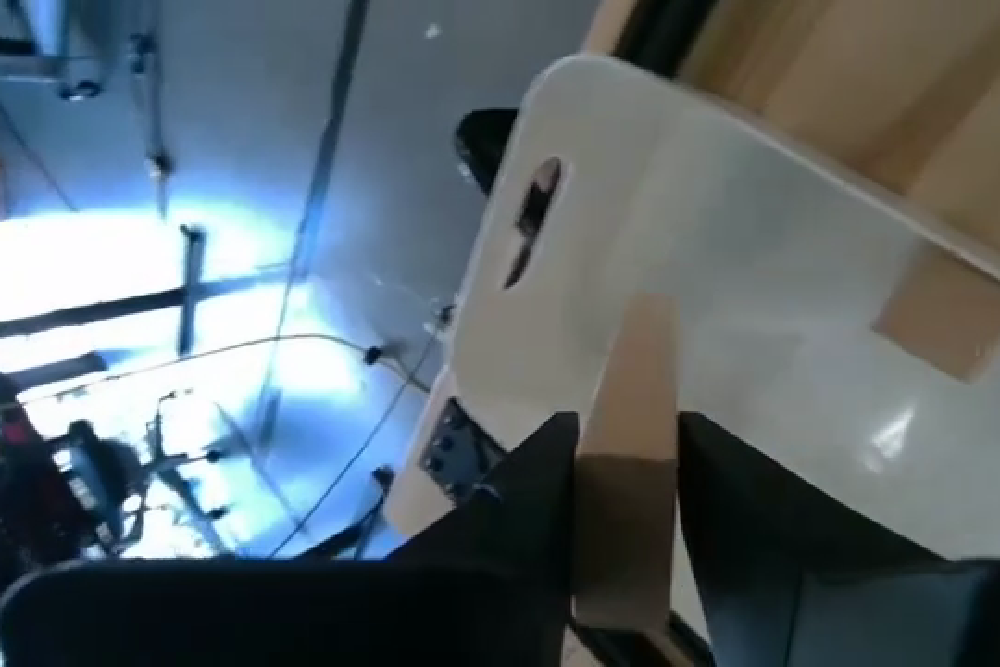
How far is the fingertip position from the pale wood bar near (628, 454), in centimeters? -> Right now, the pale wood bar near (628, 454) is 2.4cm from the gripper tips.
